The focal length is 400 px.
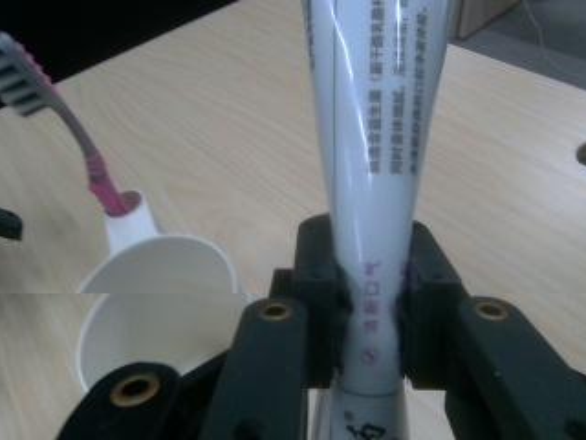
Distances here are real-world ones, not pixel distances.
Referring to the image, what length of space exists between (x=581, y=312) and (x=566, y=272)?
0.03 m

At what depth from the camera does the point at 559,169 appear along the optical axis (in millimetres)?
316

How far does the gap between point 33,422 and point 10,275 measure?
0.451 ft

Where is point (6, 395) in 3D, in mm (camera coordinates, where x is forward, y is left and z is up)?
(275, 188, -115)

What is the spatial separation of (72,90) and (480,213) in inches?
20.49

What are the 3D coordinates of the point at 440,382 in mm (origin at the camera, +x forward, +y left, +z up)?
(75, -29, -31)

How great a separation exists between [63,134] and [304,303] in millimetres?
491

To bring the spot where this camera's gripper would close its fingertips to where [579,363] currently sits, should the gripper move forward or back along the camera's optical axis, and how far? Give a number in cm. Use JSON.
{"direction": "forward", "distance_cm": 10.8}

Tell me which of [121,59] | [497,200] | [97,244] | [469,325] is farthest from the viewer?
[121,59]

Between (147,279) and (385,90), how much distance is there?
17.8 centimetres

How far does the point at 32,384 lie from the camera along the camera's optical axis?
277mm

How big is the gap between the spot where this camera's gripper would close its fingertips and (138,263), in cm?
13.7

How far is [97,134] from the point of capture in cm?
46.1

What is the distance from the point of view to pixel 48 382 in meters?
0.28

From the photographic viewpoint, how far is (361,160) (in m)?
0.07

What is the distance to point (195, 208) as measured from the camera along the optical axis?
35.9 cm

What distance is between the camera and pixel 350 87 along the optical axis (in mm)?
73

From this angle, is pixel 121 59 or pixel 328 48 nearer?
pixel 328 48

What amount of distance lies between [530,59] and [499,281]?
5.383 feet

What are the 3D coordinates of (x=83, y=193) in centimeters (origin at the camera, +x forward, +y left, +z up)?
(39.8, 20.1, 2.6)

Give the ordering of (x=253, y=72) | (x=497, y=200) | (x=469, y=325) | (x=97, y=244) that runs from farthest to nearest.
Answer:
(x=253, y=72) → (x=97, y=244) → (x=497, y=200) → (x=469, y=325)

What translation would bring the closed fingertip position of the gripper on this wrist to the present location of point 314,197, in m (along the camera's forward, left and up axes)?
(0.232, -0.002, 0.026)

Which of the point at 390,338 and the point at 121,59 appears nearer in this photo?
the point at 390,338

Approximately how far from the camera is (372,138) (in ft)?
0.24

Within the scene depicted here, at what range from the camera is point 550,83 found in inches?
15.39

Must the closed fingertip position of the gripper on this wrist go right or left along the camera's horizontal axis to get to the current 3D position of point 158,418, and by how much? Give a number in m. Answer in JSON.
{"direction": "left", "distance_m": 0.034}
